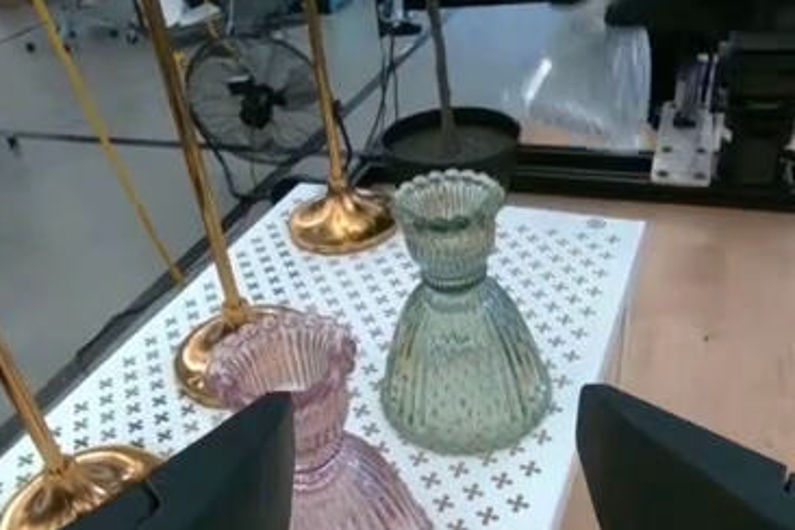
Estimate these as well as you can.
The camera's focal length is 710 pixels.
Please report the left/right offset of the pink vase near <316, 478> from the gripper. (Unit: centimetres)
left 2.4 cm
How much reach is still needed along the approach axis to get level with the pink vase near <316, 478> in centimetres?
about 6.7 cm
